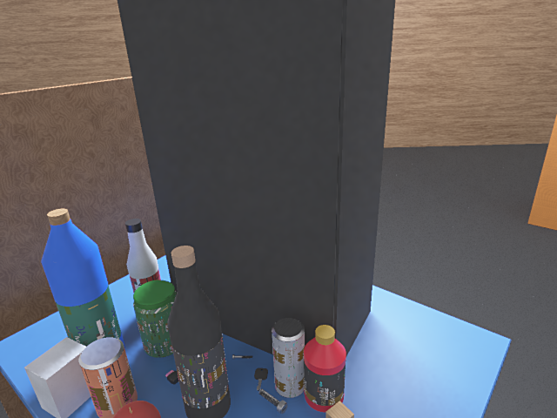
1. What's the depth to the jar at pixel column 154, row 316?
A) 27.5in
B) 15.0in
A
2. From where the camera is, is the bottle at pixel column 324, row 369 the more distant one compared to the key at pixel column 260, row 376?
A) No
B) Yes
A
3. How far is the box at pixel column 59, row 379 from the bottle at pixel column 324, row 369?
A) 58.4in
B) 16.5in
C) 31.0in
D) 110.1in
B
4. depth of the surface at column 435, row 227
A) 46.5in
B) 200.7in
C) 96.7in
C
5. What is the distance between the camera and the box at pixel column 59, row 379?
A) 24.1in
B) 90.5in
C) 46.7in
A
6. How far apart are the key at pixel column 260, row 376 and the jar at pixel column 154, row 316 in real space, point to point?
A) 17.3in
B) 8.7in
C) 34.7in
B
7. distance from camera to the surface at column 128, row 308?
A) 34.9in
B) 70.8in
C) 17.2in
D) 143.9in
A
